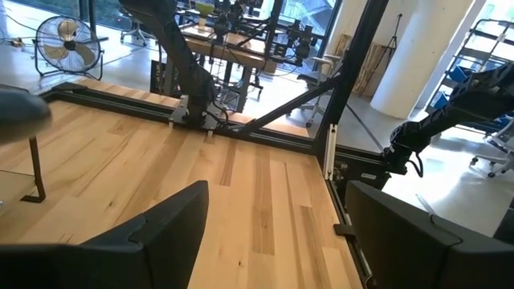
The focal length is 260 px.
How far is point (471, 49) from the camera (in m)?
4.533
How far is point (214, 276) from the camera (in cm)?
37.3
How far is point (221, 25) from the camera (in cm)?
215.1
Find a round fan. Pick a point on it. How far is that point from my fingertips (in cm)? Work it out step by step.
Where the fingertips would meet: at (282, 192), depth ≈ 11.0 cm
Round fan: at (67, 42), depth ≈ 290.4 cm
Ahead = object depth - fingertip depth = 290.4 - 11.0 = 279.4 cm
Right of the fingertips ≈ -217.2 cm
Down from the fingertips ≈ -119.9 cm
Total distance = √(ahead² + right² + down²) = √(279.4² + (-217.2)² + (-119.9)²) = 373.7 cm
